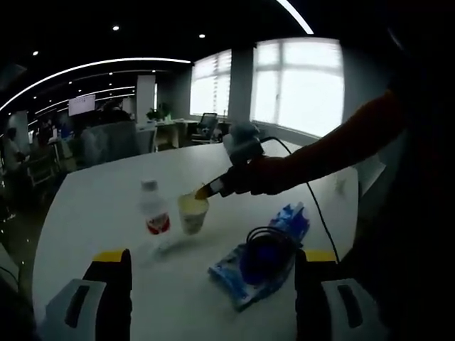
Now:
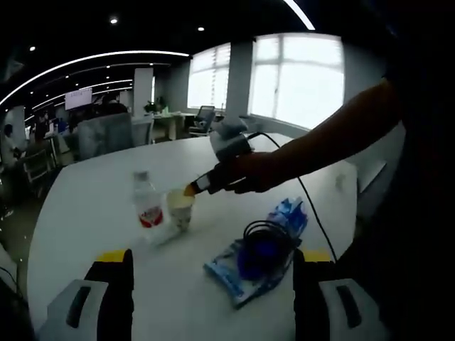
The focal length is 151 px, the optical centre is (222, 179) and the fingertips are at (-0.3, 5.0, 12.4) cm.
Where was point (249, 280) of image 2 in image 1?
[251, 284]
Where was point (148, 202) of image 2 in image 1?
[157, 209]
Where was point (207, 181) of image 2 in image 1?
[221, 184]
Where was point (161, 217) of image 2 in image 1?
[168, 223]
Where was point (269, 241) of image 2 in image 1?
[271, 246]
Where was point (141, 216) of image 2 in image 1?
[148, 223]
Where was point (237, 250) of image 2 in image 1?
[239, 254]
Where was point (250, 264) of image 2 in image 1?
[253, 268]
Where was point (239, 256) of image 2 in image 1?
[242, 260]
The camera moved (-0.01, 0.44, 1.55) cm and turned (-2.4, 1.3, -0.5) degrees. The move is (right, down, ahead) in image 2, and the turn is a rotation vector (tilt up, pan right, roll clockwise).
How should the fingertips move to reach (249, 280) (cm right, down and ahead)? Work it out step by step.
Match in image 1: (251, 284)
Lens distortion: too large to triangulate
Depth ≈ 24.2 cm
Right of the camera ≈ 5.2 cm
Down from the camera ≈ 19.5 cm
From the fingertips = (right, down, depth) − fingertips = (5.2, 19.5, 24.2) − (-0.3, 5.0, 12.4) = (5.5, 14.5, 11.8) cm
Between the fingers? no
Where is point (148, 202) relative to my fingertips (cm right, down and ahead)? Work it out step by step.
Match in image 1: (157, 209)
Lens distortion: small
Corrected for the turn = (157, 209) rotated by (2.4, -1.3, 0.5) degrees = (153, 202)
Disparity in x = 153 − 148 = 5 px, too small to triangulate
Depth ≈ 24.6 cm
Right of the camera ≈ -13.2 cm
Down from the camera ≈ 4.1 cm
From the fingertips = (right, down, depth) − fingertips = (-13.2, 4.1, 24.6) − (-0.3, 5.0, 12.4) = (-12.9, -0.9, 12.2) cm
Between the fingers? no
